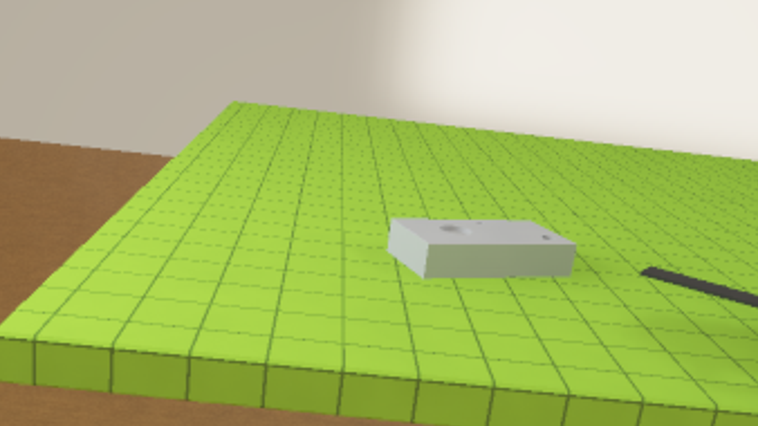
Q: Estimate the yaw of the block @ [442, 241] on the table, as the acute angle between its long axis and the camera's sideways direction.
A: 23 degrees
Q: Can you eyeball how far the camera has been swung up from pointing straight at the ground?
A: 76 degrees
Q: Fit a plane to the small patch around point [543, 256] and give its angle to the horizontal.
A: 89 degrees
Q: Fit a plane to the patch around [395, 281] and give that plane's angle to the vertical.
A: 90 degrees
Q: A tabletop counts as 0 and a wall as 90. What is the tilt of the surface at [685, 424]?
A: 90 degrees
